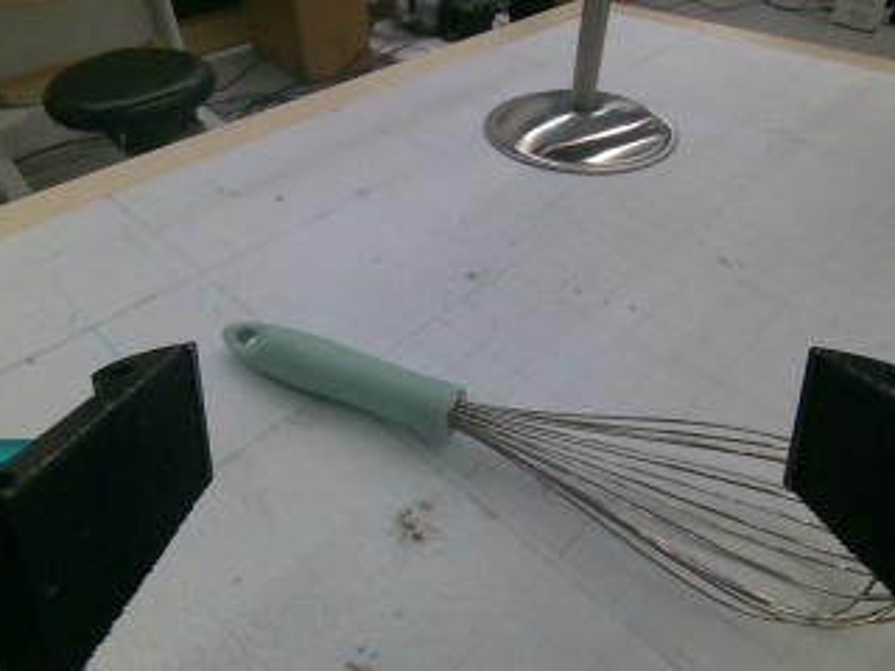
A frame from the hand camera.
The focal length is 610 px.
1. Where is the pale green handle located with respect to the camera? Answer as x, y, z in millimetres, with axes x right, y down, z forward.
[-38, 19, 263]
